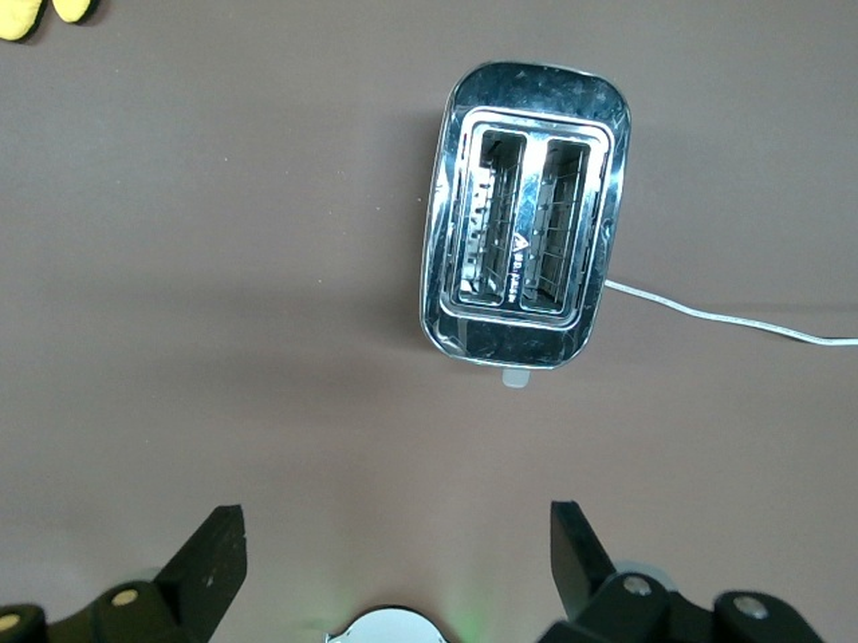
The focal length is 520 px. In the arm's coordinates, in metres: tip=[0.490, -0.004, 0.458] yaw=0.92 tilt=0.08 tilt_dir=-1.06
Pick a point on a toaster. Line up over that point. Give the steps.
Toaster: at (524, 269)
Going straight down, the gripper lands at: (426, 331)
Gap right in the image ≈ 0.083 m
Gap up in the image ≈ 0.052 m
Image right, in the arm's axes = (cos(yaw), sin(yaw)) = (cos(0.92), sin(0.92)) = (0.606, 0.796)
Image up, in the arm's axes = (-sin(yaw), cos(yaw)) = (-0.796, 0.606)
Move = gap right · image right + gap up · image up = 0.083 · (0.606, 0.796) + 0.052 · (-0.796, 0.606) = (0.009, 0.098) m
Target = tip + move = (0.490, -0.004) + (0.009, 0.098) = (0.499, 0.094) m
Distance to move = √(0.009² + 0.098²) = 0.098 m
Lined up before the move (within 0.02 m)? 0.098 ≥ 0.02, so no
